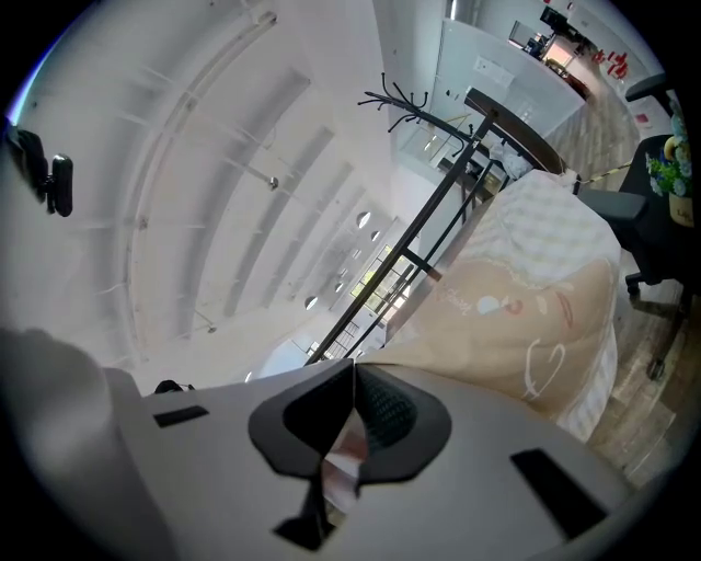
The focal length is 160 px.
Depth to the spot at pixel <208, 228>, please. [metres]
about 2.37 m
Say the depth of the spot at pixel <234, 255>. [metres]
about 3.29 m
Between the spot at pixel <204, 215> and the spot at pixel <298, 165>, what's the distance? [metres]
about 2.25 m
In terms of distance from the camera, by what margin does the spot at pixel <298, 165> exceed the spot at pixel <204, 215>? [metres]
about 1.10 m
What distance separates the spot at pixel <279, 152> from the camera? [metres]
about 2.64 m
